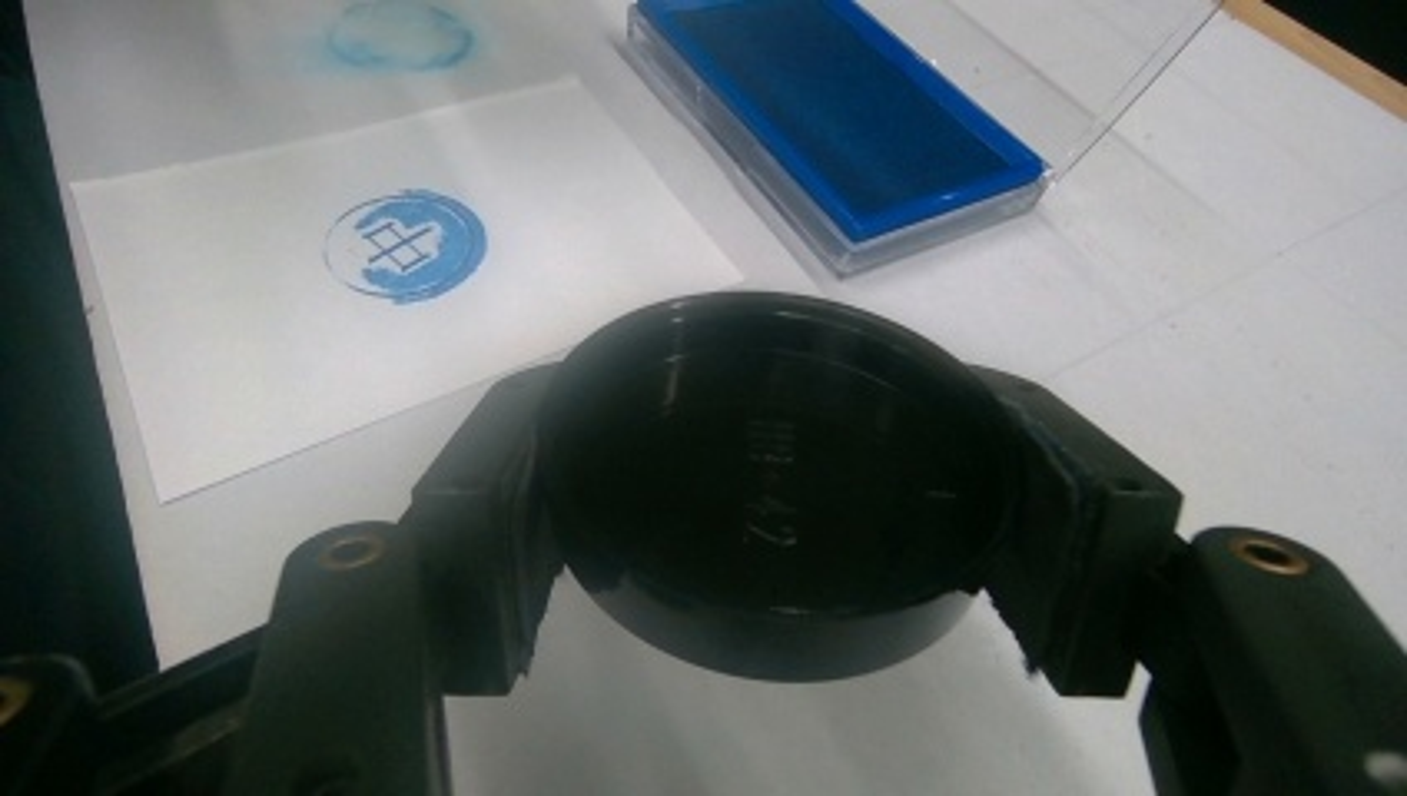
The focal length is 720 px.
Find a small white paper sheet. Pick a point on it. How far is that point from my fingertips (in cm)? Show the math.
Where the fingertips would meet: pixel (759, 439), depth ≈ 11.2 cm
Small white paper sheet: pixel (287, 343), depth ≈ 17.5 cm
Forward = object depth − fingertip depth = 17.5 − 11.2 = 6.3 cm
Right of the fingertips ≈ -11.0 cm
Down from the fingertips ≈ -2.0 cm
Straight-line distance = √(forward² + right² + down²) = √(6.3² + (-11.0)² + (-2.0)²) = 12.8 cm
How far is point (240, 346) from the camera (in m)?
0.17
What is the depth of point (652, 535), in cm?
8.0
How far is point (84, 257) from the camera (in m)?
0.18
